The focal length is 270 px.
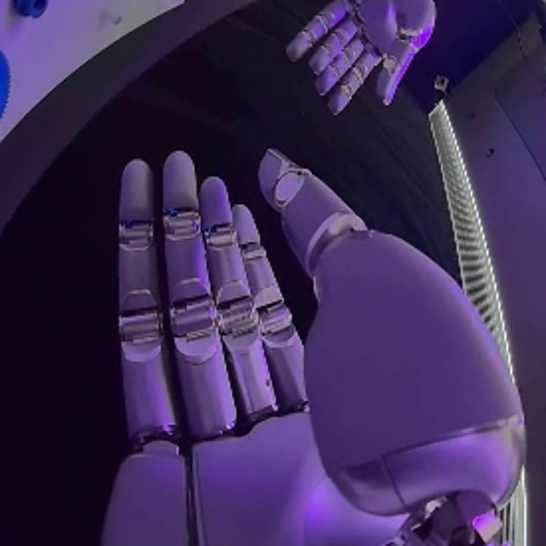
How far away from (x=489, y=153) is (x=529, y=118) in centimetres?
36.5

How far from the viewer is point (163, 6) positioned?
0.268 m

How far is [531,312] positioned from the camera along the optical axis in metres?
0.861

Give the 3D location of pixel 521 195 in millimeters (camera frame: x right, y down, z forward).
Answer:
(1408, -349, 1062)

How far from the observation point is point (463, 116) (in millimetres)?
1723

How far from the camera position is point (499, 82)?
4.672 ft

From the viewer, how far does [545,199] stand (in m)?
0.913

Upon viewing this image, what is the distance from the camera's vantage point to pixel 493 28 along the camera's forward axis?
4.784 ft

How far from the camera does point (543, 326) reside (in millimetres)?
789

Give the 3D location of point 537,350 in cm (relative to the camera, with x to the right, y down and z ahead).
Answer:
(114.9, 30.8, 78.4)

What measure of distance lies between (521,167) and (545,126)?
31.5cm

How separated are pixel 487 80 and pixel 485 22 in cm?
50.9

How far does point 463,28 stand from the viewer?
5.253ft

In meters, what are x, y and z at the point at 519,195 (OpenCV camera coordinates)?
(1.405, -0.352, 1.075)

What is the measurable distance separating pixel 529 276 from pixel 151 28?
1583mm

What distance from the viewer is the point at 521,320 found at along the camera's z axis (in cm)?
89.7

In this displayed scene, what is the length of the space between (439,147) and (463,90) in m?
0.611
